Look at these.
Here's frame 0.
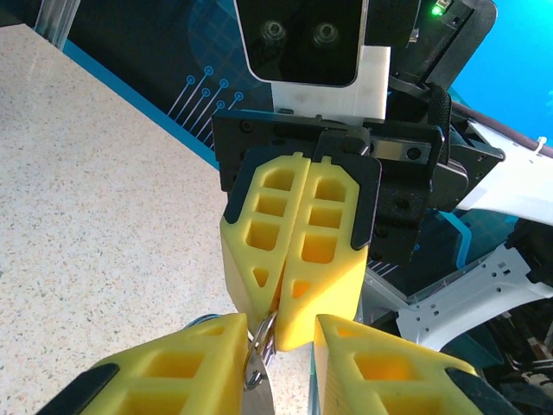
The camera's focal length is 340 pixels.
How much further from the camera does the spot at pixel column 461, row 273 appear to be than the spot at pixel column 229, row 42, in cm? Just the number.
20
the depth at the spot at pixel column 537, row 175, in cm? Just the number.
26
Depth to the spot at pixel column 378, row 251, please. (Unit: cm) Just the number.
17
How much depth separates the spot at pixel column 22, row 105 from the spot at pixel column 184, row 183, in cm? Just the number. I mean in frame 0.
12
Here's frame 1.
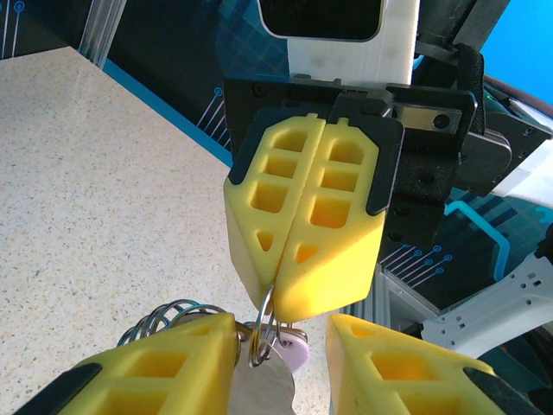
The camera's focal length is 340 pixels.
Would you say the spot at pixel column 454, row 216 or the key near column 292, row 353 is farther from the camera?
spot at pixel column 454, row 216
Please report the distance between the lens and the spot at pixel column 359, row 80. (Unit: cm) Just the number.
14
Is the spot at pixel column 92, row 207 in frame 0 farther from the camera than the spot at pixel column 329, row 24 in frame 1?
Yep.
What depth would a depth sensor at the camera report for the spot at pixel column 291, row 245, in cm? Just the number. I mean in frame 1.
9
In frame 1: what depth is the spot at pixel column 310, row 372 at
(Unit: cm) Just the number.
50
